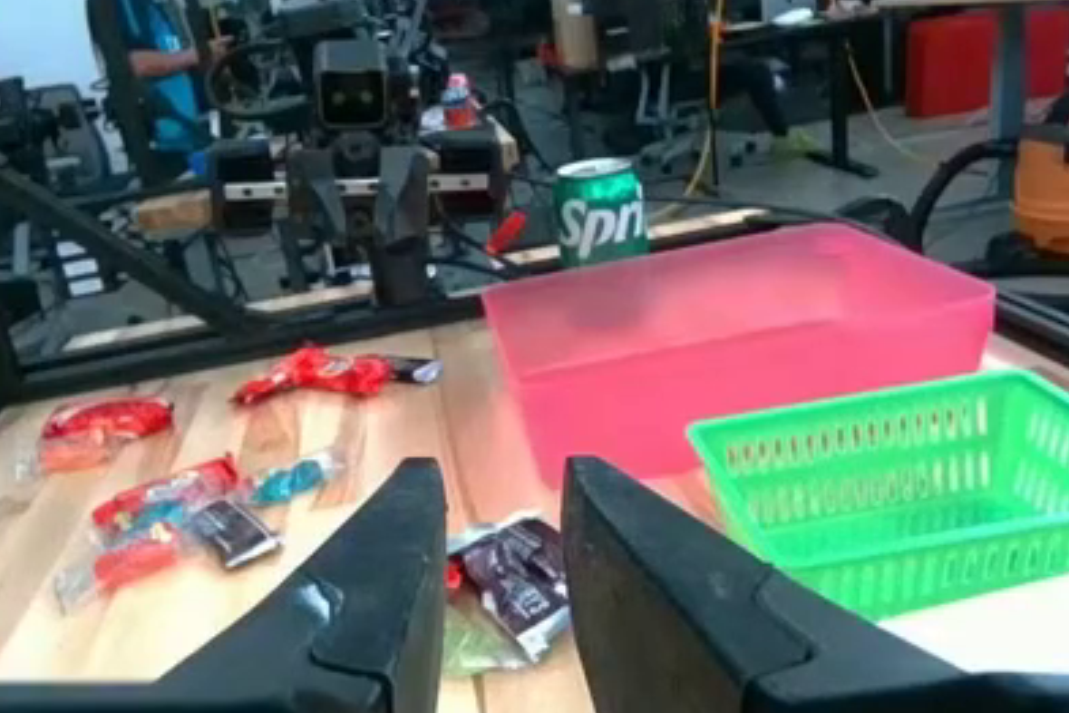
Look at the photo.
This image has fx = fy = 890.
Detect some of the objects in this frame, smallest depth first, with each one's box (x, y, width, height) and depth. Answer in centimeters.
1. dark snack packet: [452, 517, 117, 144]; 39.3 cm
2. pink plastic bin: [484, 223, 512, 264]; 43.8 cm
3. red snack packet: [92, 539, 88, 54]; 46.4 cm
4. dark snack packet: [188, 501, 92, 68]; 47.1 cm
5. red snack packet: [92, 454, 147, 74]; 53.6 cm
6. green soda can: [552, 158, 95, 109]; 62.9 cm
7. dark snack packet: [378, 356, 63, 28]; 66.3 cm
8. red snack packet: [234, 346, 158, 59]; 68.9 cm
9. office chair: [634, 57, 73, 117]; 385.7 cm

